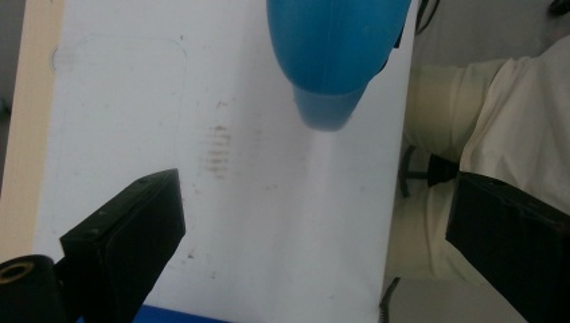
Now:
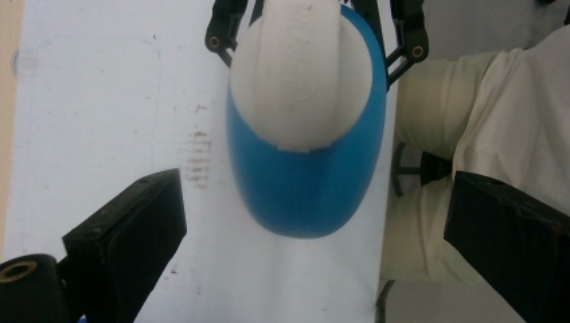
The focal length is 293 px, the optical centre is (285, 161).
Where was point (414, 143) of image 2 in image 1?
[423, 146]
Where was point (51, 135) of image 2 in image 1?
[83, 125]
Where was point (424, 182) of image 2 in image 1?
[431, 184]
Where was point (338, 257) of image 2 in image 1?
[346, 248]
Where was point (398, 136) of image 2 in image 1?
[407, 139]
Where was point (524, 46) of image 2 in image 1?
[534, 55]
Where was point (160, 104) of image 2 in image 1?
[184, 99]
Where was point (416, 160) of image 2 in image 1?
[424, 165]
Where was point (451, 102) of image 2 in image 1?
[459, 107]
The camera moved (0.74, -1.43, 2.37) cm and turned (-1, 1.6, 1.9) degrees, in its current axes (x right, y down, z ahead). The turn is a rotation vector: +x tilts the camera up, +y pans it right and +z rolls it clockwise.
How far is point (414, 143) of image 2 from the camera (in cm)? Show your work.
In image 1: (423, 146)
Lens distortion: small
Without the rotation = (423, 146) rotated by (1, -1.6, -1.9) degrees = (413, 137)
Parallax in y = 137 - 143 = -6 px, too small to triangulate
Depth ≈ 52.4 cm
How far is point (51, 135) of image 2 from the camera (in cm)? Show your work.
In image 1: (83, 125)
Lens distortion: small
Without the rotation = (83, 125) rotated by (1, -1.6, -1.9) degrees = (69, 126)
Parallax in x = 69 - 51 = 18 px
Pixels from centre = 69 - 285 = -216 px
Depth = (focal length * move right - pixels from centre * move ahead) / parallax = (293 * 0.74 - (-216) * 2.37) / 18 = (216.82 - (-511.92)) / 18 = 728.74 / 18 = 40.5 cm
